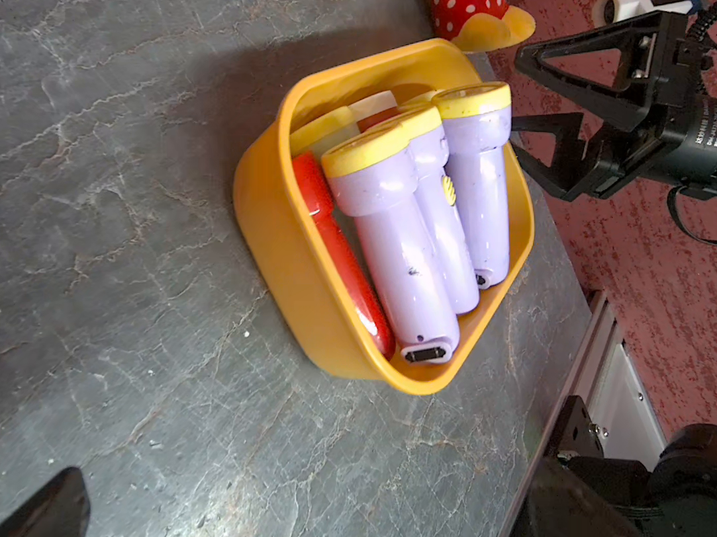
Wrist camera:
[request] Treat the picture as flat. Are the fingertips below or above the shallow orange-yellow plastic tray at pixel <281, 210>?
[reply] below
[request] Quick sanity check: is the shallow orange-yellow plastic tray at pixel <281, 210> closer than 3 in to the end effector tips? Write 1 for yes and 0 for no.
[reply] 0
